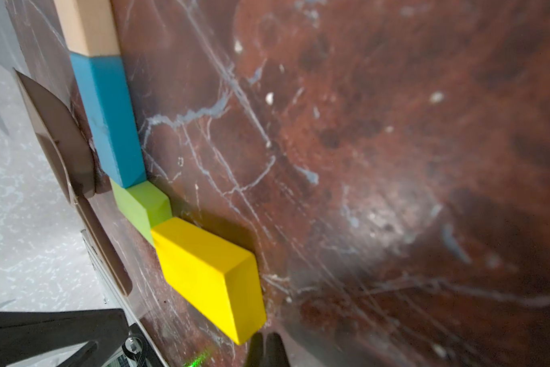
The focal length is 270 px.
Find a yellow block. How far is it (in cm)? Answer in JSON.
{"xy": [209, 270], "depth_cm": 9.6}
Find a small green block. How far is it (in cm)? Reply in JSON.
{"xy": [142, 201], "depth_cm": 13.7}
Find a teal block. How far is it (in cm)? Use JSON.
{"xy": [99, 73], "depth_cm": 11.9}
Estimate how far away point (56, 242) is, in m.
0.470
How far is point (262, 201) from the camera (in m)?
0.086
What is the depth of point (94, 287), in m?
0.554
